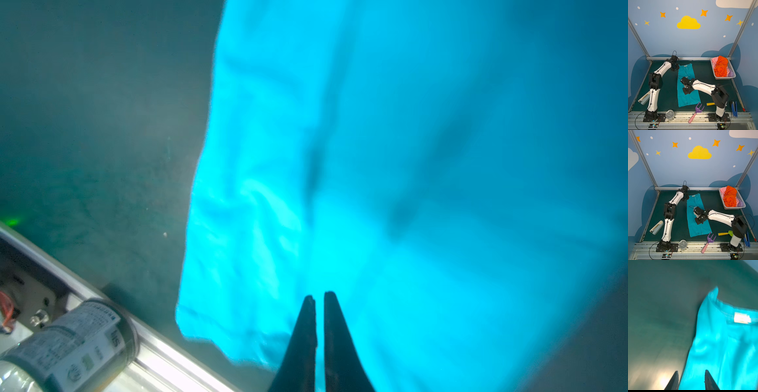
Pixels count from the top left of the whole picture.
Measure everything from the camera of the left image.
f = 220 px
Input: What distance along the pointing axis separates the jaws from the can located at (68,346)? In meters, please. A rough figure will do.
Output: I'd say 0.04m.
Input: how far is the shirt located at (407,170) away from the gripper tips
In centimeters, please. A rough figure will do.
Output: Close to 9cm.
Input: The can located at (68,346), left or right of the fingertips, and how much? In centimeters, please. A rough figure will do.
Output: 19cm to the left, roughly.
